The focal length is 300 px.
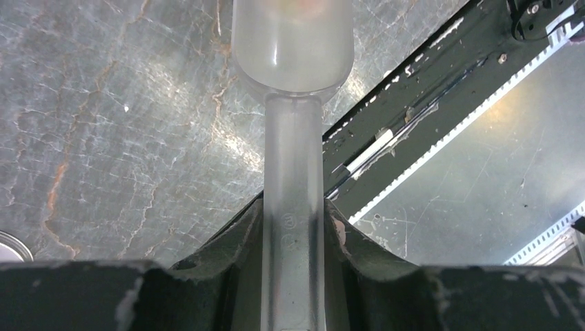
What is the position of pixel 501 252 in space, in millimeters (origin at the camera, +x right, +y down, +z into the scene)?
(377, 160, 547)

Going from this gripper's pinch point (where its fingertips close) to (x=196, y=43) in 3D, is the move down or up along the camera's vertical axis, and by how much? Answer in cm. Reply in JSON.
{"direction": "up", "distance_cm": 12.8}

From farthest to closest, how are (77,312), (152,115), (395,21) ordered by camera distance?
1. (395,21)
2. (152,115)
3. (77,312)

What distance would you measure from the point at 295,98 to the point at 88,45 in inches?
8.58

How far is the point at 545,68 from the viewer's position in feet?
1.254

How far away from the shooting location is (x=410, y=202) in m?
0.422

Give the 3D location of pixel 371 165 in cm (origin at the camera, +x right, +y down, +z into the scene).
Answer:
(9.3, -0.1, 37.3)

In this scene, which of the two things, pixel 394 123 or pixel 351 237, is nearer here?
pixel 351 237

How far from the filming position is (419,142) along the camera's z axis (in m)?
0.377

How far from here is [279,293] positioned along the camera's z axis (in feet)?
0.372

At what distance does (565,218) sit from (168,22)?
0.716m

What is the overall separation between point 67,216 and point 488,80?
19.58 inches

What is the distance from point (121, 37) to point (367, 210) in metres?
0.335

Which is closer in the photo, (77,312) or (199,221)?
(77,312)

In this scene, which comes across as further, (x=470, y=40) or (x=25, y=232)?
(x=470, y=40)

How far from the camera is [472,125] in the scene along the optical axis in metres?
0.391

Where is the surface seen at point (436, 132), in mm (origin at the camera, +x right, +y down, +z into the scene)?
(176, -43, 377)

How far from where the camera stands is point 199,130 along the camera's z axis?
11.77 inches

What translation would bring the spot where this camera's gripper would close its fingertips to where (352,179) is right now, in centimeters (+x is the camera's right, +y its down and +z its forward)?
(7.1, -0.2, 22.6)

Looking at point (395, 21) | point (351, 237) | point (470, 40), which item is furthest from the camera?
point (470, 40)

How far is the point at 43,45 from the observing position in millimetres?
234

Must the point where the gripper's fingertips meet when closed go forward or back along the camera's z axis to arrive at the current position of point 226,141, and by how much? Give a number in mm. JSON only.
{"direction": "forward", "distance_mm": 162}

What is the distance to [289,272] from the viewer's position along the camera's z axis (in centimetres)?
11.5

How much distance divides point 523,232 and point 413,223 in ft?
0.850

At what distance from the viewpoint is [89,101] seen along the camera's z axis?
260 millimetres

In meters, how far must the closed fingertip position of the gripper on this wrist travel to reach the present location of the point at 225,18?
0.196

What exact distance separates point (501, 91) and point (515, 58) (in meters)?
0.040
